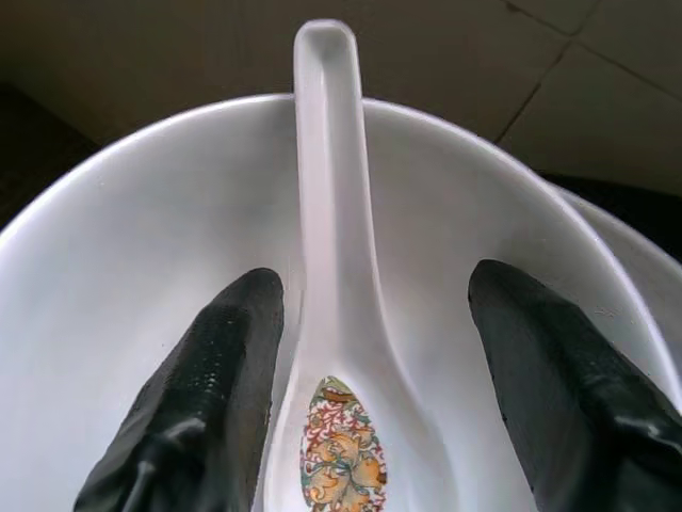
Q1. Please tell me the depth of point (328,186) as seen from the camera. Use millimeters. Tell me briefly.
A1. Measured from the camera, point (328,186) is 109 millimeters away.

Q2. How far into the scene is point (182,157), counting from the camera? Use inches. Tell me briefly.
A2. Point (182,157) appears at a camera distance of 4.2 inches.

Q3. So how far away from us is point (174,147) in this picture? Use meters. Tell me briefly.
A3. The camera is separated from point (174,147) by 0.105 meters.

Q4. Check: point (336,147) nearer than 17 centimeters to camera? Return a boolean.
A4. true

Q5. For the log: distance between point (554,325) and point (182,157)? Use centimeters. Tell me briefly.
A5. The Euclidean distance from point (554,325) to point (182,157) measures 9.0 centimeters.

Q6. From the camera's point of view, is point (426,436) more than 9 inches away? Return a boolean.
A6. false

